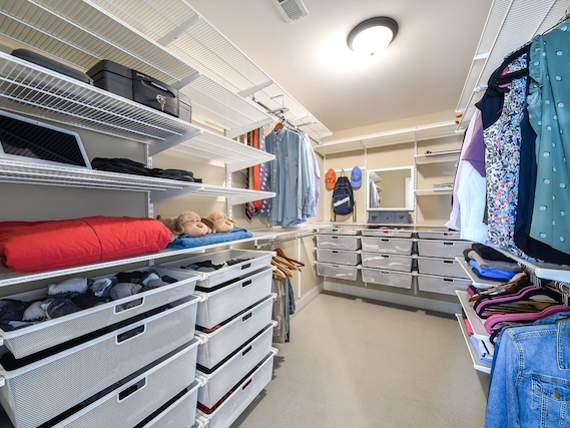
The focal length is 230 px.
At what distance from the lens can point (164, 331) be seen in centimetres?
98

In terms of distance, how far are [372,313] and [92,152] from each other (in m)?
3.10

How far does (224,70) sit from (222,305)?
152cm

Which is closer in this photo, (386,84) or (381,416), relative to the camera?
(381,416)

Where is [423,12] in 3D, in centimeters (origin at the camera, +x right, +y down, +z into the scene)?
(87, -127, 144)

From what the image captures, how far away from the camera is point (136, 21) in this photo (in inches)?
45.5

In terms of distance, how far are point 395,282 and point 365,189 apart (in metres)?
1.34

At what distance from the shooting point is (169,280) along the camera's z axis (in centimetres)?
115

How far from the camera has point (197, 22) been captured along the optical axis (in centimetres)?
113

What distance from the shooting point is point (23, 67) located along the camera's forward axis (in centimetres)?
66

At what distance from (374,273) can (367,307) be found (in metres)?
0.51

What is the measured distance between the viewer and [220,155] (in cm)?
175

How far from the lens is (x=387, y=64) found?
1947 millimetres

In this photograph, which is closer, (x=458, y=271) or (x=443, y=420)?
(x=443, y=420)

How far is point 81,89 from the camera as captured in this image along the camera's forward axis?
0.79 m

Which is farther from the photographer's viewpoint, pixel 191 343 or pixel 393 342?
pixel 393 342

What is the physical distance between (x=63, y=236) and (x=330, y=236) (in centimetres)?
274

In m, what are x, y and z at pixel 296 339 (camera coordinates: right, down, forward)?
(0.11, 1.27, 2.31)

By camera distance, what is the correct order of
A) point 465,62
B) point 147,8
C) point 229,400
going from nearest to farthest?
point 147,8 < point 229,400 < point 465,62

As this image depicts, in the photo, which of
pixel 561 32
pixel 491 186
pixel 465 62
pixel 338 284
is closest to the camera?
pixel 561 32

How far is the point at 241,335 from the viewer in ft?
4.42

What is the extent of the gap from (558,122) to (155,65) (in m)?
1.58

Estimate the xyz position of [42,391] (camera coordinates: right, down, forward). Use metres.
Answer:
(-0.71, 0.52, 0.67)
